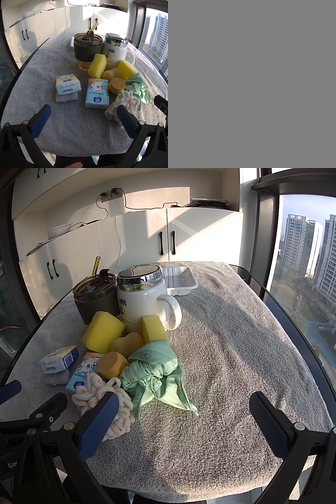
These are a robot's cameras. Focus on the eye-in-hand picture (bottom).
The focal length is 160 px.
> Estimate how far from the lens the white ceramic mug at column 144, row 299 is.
Looks like 9.3 in.
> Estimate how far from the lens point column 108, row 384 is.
Looks like 6.4 in.
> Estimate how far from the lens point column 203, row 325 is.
Looks like 12.1 in.
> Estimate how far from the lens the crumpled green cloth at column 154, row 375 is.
Looks like 7.0 in.
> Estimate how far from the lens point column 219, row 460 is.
Looks like 5.1 in.
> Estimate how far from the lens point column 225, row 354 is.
Looks like 9.6 in.
